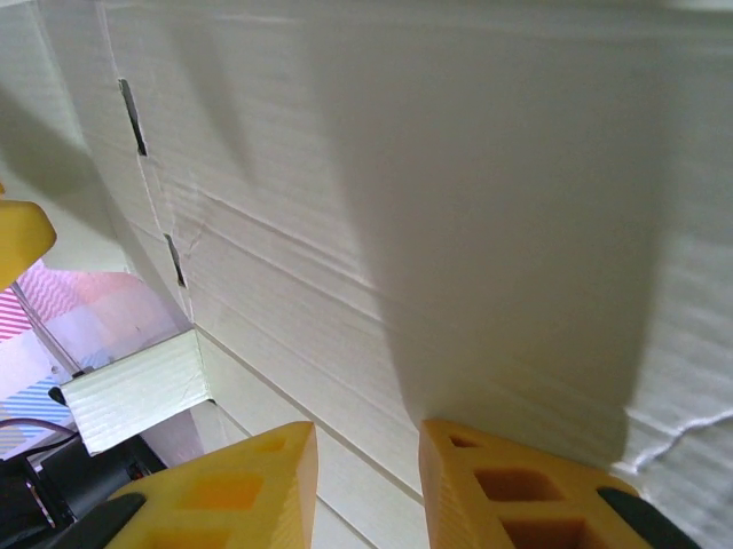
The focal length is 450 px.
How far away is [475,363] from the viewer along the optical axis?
0.255ft

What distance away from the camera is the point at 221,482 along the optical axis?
71 mm

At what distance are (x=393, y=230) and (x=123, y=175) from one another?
11.6cm

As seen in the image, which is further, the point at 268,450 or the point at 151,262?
the point at 151,262

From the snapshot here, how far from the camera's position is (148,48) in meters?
0.105

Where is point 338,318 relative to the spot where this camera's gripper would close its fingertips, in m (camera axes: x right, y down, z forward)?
(-0.007, -0.026, 0.007)

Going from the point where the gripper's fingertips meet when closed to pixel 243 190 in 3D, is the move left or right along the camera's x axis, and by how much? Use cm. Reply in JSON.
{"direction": "left", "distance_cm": 2.9}

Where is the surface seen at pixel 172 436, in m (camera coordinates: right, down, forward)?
(-0.120, 0.102, 0.285)

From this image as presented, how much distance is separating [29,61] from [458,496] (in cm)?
18.5

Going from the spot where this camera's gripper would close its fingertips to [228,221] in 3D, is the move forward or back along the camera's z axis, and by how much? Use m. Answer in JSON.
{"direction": "forward", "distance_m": 0.022}

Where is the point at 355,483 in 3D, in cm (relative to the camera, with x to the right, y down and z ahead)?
(-0.2, 6.1, 13.1)

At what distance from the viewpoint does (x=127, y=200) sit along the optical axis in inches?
6.21

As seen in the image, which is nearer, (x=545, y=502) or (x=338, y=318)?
(x=545, y=502)

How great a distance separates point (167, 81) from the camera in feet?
0.346

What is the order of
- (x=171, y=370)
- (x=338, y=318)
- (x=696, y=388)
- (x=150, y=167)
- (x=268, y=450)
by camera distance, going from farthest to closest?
(x=171, y=370), (x=150, y=167), (x=338, y=318), (x=268, y=450), (x=696, y=388)

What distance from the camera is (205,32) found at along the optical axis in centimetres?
8.8

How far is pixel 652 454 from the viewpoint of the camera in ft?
0.204

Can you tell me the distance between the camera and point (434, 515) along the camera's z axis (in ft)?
0.255

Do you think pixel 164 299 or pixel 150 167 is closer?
pixel 150 167

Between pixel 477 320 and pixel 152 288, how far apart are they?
0.149 metres

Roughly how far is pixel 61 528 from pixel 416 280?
42.5 centimetres

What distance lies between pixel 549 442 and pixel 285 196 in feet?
0.221

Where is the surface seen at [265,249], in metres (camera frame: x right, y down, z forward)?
(-0.023, -0.006, 0.108)

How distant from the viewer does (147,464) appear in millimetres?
393

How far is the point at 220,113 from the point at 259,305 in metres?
0.051

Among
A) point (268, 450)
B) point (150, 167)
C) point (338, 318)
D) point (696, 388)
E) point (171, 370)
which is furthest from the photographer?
point (171, 370)

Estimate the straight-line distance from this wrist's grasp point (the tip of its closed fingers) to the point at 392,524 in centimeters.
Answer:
4.9
